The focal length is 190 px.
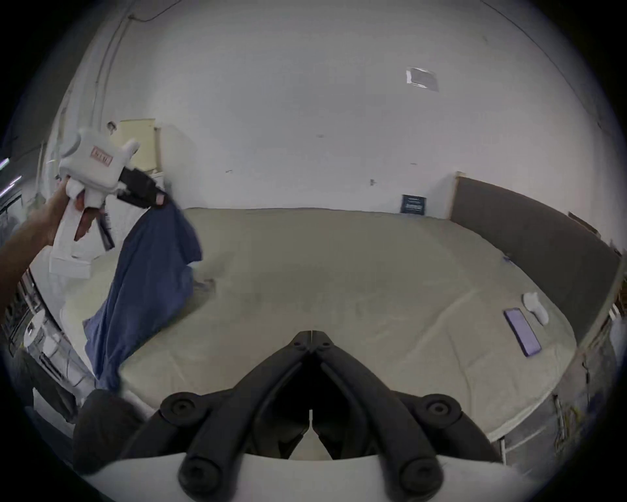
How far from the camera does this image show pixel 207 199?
4.132 feet

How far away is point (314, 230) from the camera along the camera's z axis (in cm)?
79.8

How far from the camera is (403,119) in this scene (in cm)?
87.6

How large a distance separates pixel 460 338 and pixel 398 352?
156 mm

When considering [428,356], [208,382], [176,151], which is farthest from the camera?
[176,151]

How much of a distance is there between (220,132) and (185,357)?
1353 millimetres

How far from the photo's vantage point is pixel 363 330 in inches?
13.11

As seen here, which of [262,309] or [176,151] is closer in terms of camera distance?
[262,309]

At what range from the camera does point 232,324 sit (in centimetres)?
33.4

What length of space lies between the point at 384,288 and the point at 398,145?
980mm

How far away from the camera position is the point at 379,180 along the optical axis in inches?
42.61

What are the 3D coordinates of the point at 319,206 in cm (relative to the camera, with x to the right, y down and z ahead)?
(4.1, -29.5, 119.9)

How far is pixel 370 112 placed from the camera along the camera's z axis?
891mm

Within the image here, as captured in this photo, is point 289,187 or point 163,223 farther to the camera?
point 289,187

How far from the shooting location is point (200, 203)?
1.278m

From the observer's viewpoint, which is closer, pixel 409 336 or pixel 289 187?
pixel 409 336

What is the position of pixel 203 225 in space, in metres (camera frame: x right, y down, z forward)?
(-0.581, -0.137, 0.868)

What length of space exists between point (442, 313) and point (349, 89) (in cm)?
123.1

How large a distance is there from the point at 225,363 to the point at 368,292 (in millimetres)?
344

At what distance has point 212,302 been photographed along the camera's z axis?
38.3cm

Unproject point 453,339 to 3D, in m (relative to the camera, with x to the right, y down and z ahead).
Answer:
(0.289, 0.181, 0.284)

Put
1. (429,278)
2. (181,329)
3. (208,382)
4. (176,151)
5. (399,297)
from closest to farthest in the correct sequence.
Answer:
(208,382), (181,329), (399,297), (429,278), (176,151)

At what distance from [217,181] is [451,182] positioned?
166.9cm
